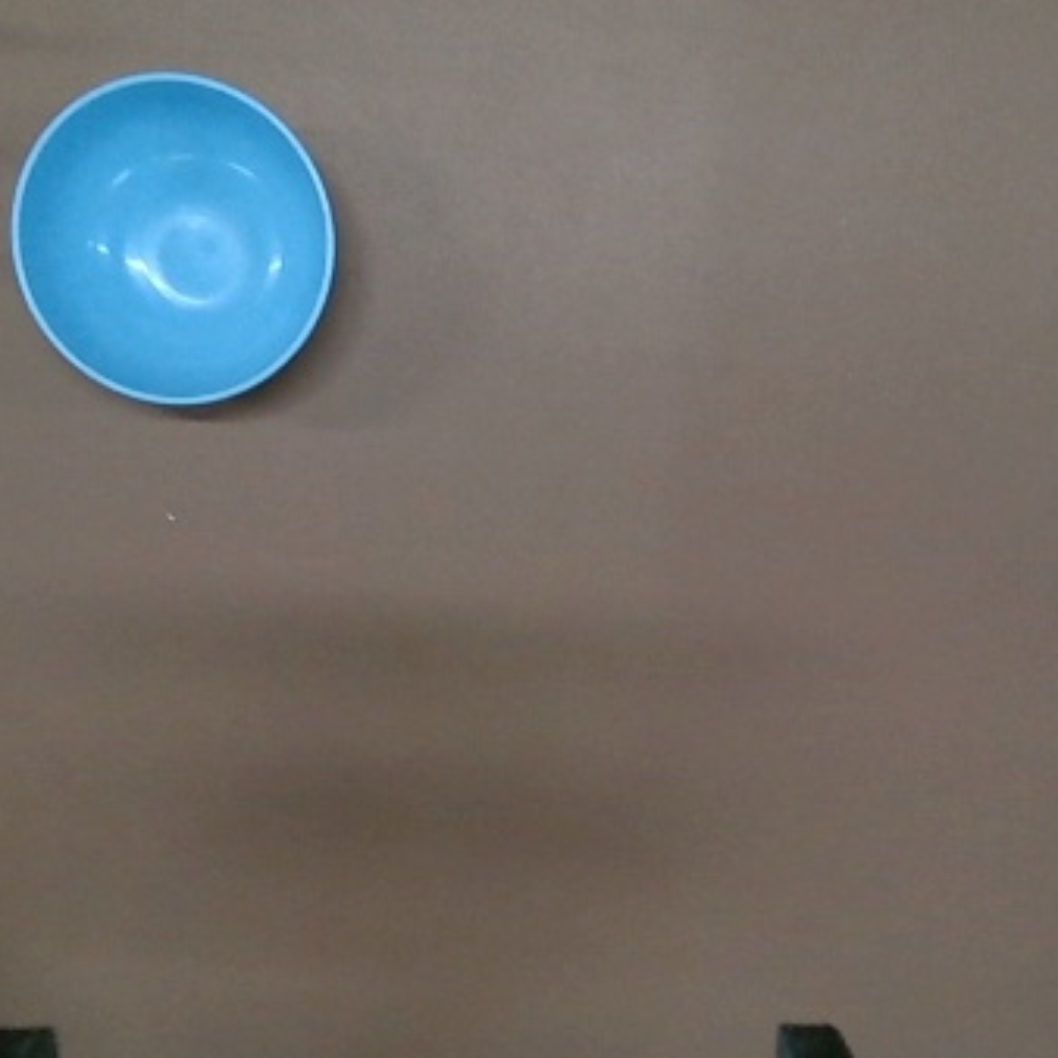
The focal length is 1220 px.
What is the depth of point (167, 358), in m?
0.541
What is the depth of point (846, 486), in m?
0.583
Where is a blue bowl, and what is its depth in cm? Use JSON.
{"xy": [170, 226], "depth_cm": 53.8}
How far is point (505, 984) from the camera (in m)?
0.629
